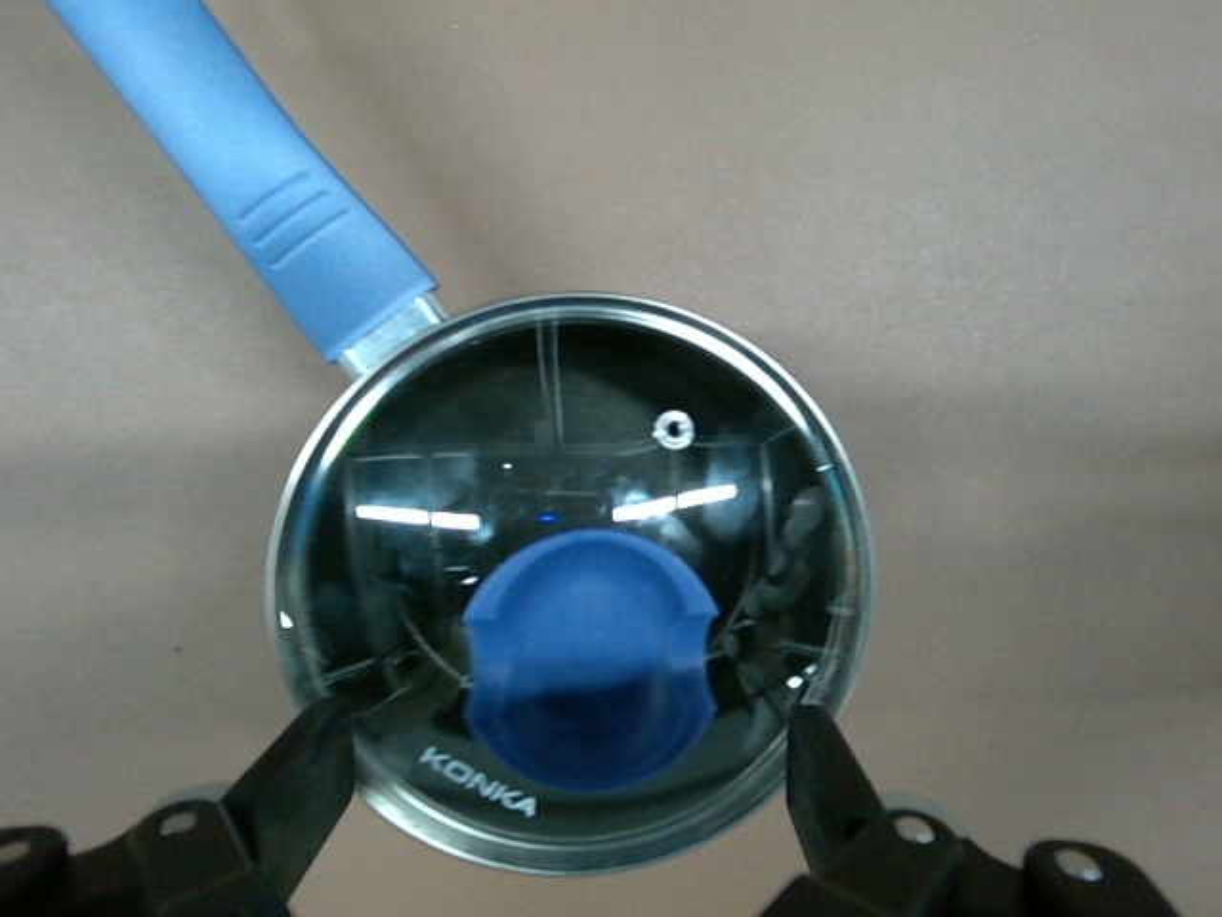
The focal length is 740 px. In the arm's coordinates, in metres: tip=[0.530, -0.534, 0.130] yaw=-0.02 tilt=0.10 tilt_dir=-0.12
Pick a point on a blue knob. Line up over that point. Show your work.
Blue knob: at (592, 660)
Going straight down, the gripper lands at: (570, 741)
Gap right in the picture ≈ 0.006 m
Gap up in the picture ≈ 0.017 m
Picture right, in the arm's axes = (cos(yaw), sin(yaw)) = (cos(-0.02), sin(-0.02)) = (1.000, -0.020)
Picture up, in the arm's axes = (-sin(yaw), cos(yaw)) = (0.020, 1.000)
Move = gap right × picture right + gap up × picture up = 0.006 × (1.000, -0.020) + 0.017 × (0.020, 1.000) = (0.006, 0.017) m
Goal = tip + move = (0.530, -0.534) + (0.006, 0.017) = (0.536, -0.517) m
Distance to move = √(0.006² + 0.017²) = 0.018 m
Lined up before the move (within 0.02 m)? 0.018 < 0.02, so yes
